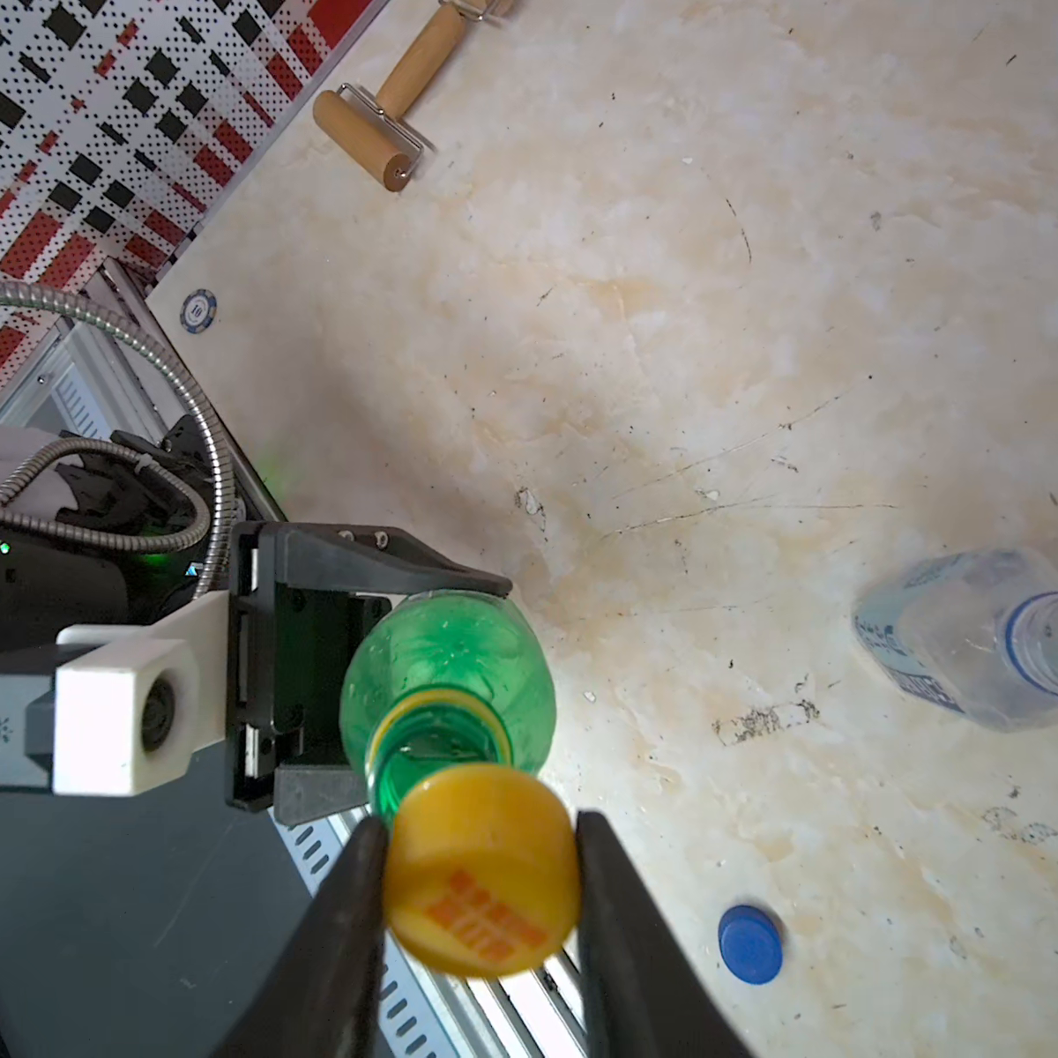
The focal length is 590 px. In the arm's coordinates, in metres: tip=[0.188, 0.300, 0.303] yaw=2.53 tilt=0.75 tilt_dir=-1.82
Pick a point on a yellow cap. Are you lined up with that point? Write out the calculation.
Yellow cap: pixel (485, 869)
Where the gripper would land, going straight down: (487, 858)
Gap right in the picture ~ 0.005 m
Gap up in the picture ~ 0.002 m
Picture right, in the arm's axes = (cos(yaw), sin(yaw)) = (cos(2.53), sin(2.53)) = (-0.819, 0.574)
Picture up, in the arm's axes = (-sin(yaw), cos(yaw)) = (-0.574, -0.819)
Move = gap right * picture right + gap up * picture up = 0.005 * (-0.819, 0.574) + 0.002 * (-0.574, -0.819) = (-0.005, 0.001) m
Goal = tip + move = (0.188, 0.300) + (-0.005, 0.001) = (0.183, 0.301) m
Distance to move = sqrt((-0.005)**2 + 0.001**2) = 0.005 m
Lined up (within 0.02 m)? 0.005 < 0.02, so yes
